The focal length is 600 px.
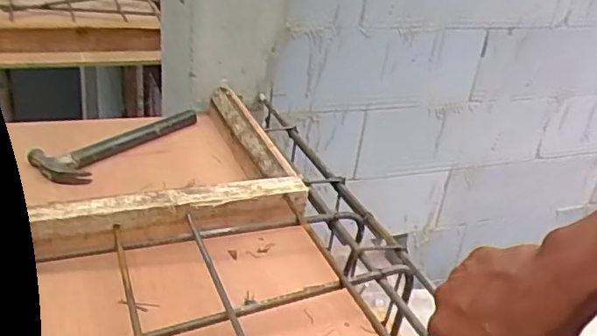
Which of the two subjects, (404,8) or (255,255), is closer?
(255,255)

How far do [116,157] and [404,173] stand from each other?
95.5 cm

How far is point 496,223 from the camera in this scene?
2020 millimetres

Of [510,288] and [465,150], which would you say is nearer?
[510,288]

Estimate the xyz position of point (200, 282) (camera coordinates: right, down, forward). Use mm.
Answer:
(-123, 143, 748)

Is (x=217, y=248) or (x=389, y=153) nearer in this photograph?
(x=217, y=248)

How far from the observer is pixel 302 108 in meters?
1.525

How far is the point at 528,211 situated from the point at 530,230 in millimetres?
75

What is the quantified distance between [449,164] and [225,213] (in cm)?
112.1

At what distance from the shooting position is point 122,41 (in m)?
1.591

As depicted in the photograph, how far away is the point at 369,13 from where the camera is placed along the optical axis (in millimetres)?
1448

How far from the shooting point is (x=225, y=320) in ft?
2.122

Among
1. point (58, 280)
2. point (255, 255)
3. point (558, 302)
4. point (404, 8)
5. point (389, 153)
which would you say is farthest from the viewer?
point (389, 153)

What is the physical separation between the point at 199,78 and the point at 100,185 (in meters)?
0.350

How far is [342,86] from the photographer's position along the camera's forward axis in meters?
1.532

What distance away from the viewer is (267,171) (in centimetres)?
93.7

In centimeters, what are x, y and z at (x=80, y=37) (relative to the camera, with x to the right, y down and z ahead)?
(-57.2, -34.4, 157.5)

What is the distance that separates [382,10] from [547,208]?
3.424 feet

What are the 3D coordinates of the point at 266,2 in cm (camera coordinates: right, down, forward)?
(-6.5, -33.9, 122.6)

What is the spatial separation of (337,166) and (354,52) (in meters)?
0.320

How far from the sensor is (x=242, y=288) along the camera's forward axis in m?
0.749

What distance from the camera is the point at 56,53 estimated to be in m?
1.482

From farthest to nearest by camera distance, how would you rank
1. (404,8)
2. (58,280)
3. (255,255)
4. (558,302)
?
1. (404,8)
2. (255,255)
3. (58,280)
4. (558,302)
